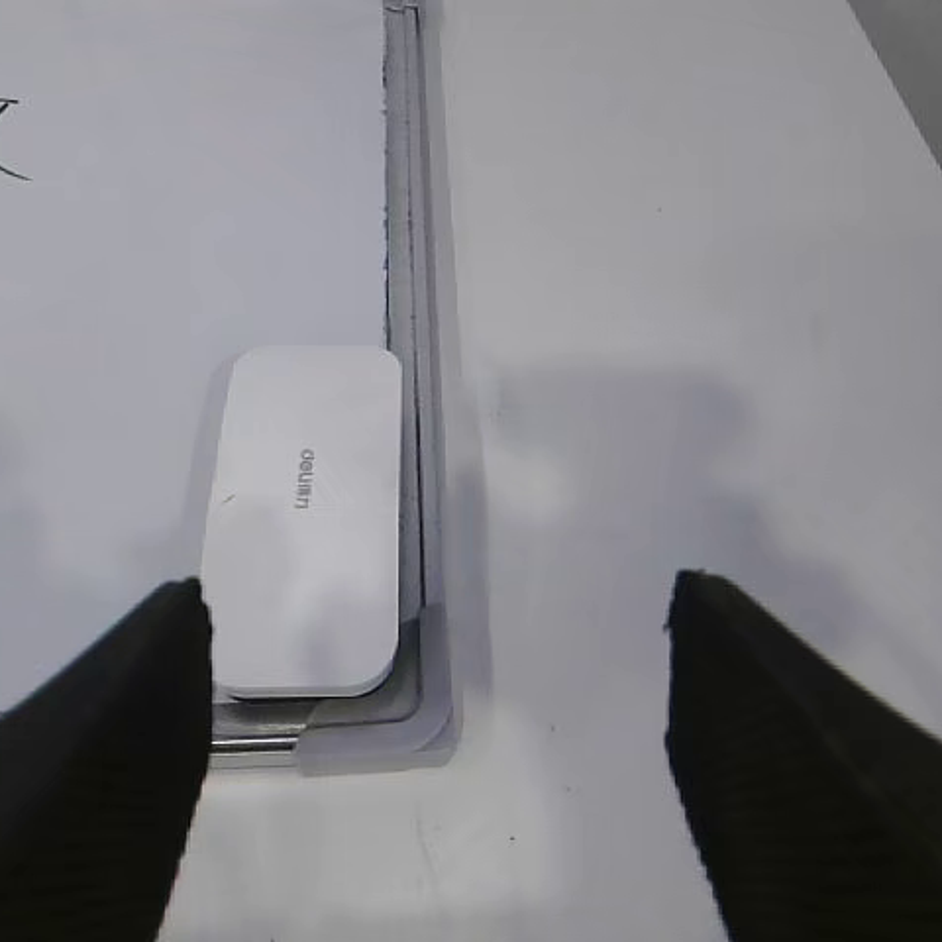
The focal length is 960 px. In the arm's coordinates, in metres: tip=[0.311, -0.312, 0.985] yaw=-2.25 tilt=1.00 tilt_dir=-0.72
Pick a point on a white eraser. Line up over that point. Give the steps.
White eraser: pixel (309, 519)
Where the gripper would land: (391, 875)
Offset right in the image ≈ -0.027 m
Offset up in the image ≈ 0.097 m
Image right, in the arm's axes = (cos(yaw), sin(yaw)) = (cos(-2.25), sin(-2.25)) = (-0.628, -0.778)
Image up, in the arm's axes = (-sin(yaw), cos(yaw)) = (0.778, -0.628)
Move = offset right * image right + offset up * image up = -0.027 * (-0.628, -0.778) + 0.097 * (0.778, -0.628) = (0.092, -0.040) m
Target = tip + move = (0.311, -0.312) + (0.092, -0.040) = (0.403, -0.352) m
Length of the move = sqrt(0.092^2 + (-0.040)^2) = 0.100 m
Lined up before the move (within 0.02 m)? 0.100 >= 0.02, so no
